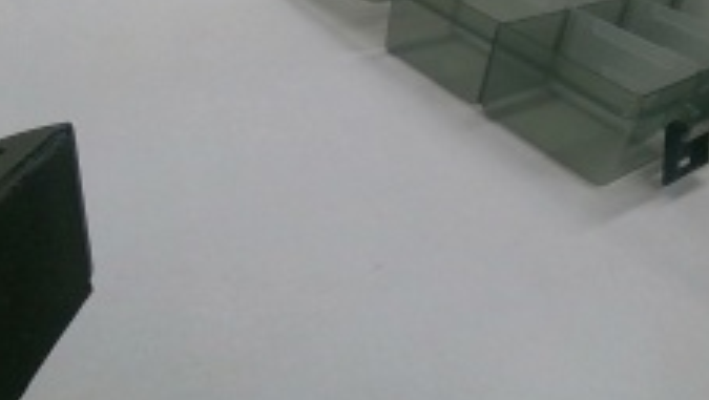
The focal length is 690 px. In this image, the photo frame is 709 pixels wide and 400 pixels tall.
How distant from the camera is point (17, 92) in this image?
253mm

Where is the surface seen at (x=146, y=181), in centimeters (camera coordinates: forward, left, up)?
(22.5, 6.8, 0.7)

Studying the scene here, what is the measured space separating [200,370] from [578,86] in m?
0.160

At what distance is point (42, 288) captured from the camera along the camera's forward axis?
7.9cm

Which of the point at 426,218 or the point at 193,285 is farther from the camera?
the point at 426,218

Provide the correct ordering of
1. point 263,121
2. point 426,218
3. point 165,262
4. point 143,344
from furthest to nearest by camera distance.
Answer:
point 263,121
point 426,218
point 165,262
point 143,344

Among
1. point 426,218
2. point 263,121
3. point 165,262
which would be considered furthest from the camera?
point 263,121

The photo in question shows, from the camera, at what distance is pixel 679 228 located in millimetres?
246

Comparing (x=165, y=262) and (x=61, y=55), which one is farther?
(x=61, y=55)

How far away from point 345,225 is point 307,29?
146mm

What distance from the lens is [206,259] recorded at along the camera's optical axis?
7.92 inches

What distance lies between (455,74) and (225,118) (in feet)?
0.332

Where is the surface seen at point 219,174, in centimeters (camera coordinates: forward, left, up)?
(23.3, 4.6, 0.9)

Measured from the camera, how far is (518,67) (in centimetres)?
26.3

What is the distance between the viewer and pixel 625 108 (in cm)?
23.3

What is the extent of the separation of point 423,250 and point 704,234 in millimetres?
106

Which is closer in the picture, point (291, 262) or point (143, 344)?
point (143, 344)

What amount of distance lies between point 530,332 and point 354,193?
0.243ft

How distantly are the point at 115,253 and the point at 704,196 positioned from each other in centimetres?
21.4

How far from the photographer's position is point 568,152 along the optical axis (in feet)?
0.854

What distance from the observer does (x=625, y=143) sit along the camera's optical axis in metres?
0.242

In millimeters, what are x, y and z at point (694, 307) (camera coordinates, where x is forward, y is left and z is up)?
(215, -105, -33)

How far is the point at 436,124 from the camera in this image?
27.8 centimetres
